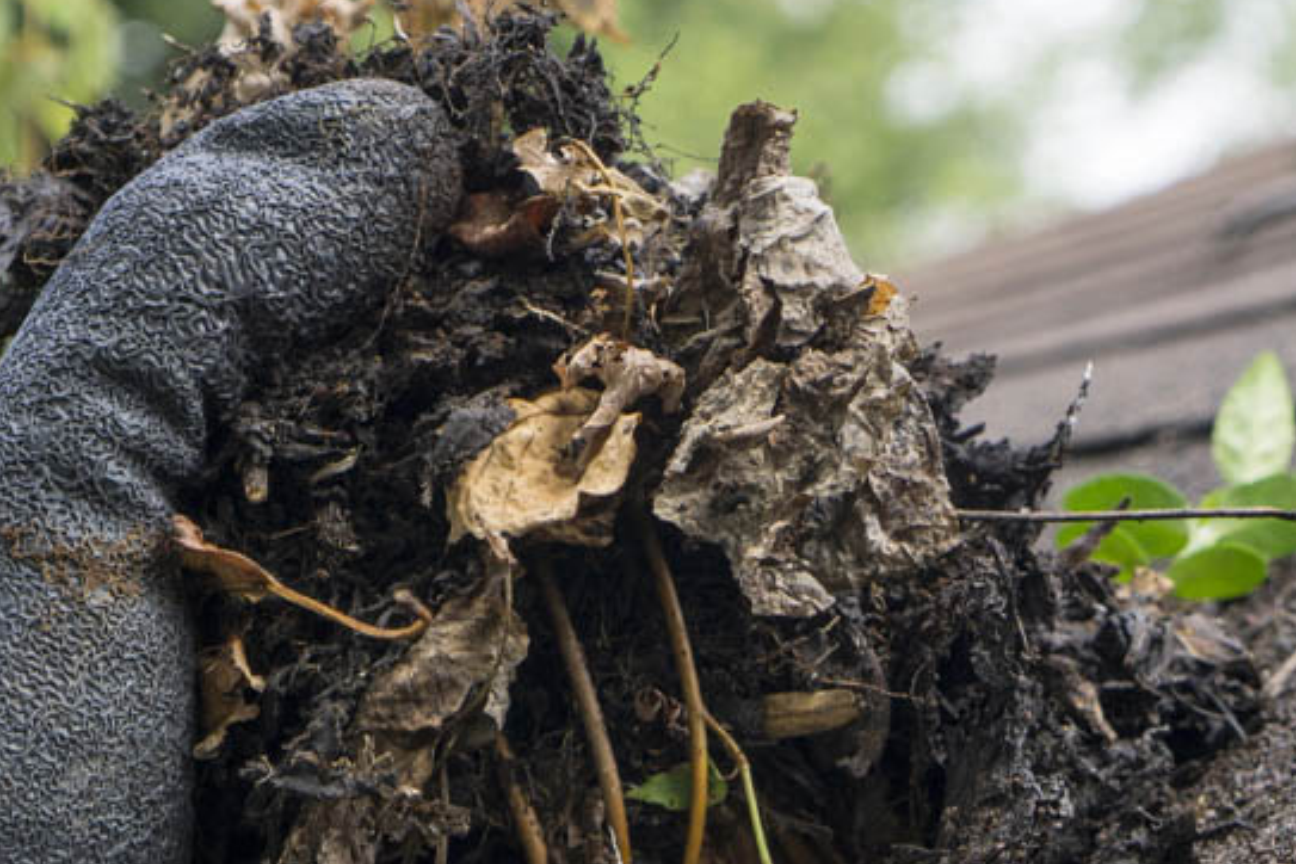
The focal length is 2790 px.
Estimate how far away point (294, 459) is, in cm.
40.2
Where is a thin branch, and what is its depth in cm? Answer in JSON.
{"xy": [1142, 511], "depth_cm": 42.2}
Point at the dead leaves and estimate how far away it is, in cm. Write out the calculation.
Pixel: (805, 399)
Opposite edges: (757, 108), (834, 605)
Apparent size = sqrt((834 - 757)^2 + (605 - 108)^2) = 503 px
Physical size: about 7.0 cm
Distance = focal length * physical size / apparent size = 2790 * 7.0 / 503 = 38.8 cm
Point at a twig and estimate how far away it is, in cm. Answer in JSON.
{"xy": [695, 781], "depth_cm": 38.4}
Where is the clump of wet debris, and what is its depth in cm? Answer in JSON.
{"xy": [645, 645], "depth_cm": 40.0}
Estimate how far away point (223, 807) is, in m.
0.404
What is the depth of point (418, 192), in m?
0.413
